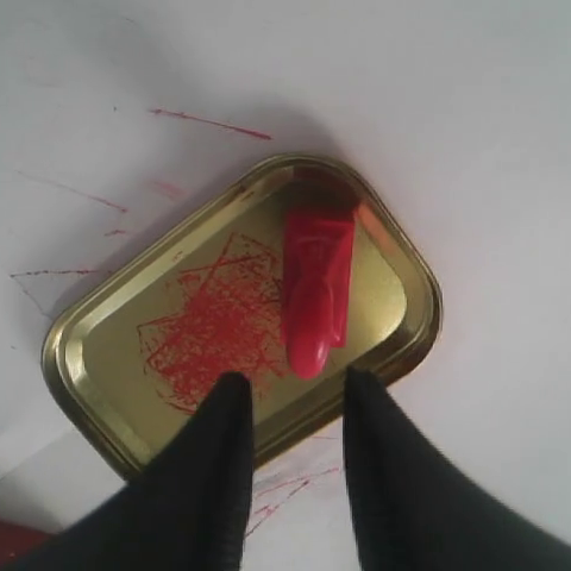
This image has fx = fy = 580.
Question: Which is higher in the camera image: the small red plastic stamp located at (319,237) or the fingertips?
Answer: In the camera image, the small red plastic stamp located at (319,237) appears higher than the fingertips.

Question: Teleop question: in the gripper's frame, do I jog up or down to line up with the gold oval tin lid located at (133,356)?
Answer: In the gripper's frame, the vertical direction toward the gold oval tin lid located at (133,356) is down.

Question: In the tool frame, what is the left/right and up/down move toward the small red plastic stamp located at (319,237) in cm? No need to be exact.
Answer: Getting the TCP in line with the small red plastic stamp takes 1 cm right and 2 cm up.

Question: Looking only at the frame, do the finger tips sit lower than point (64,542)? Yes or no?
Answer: No.

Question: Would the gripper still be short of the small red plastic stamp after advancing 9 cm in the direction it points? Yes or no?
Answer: no

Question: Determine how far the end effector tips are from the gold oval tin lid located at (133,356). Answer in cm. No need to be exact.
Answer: The gold oval tin lid is located 11 cm from the end effector's fingertips.

